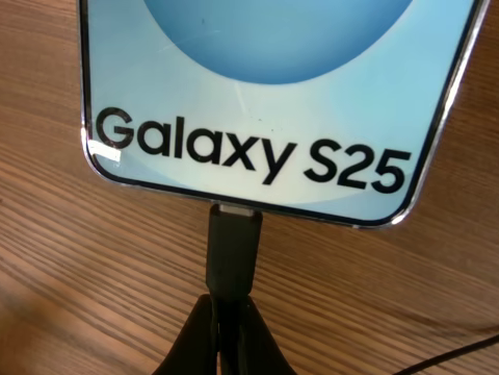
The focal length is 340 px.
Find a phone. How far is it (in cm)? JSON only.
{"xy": [267, 103], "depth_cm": 6.6}
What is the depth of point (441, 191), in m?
0.216
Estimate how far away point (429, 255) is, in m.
0.221
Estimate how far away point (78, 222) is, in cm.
28.5
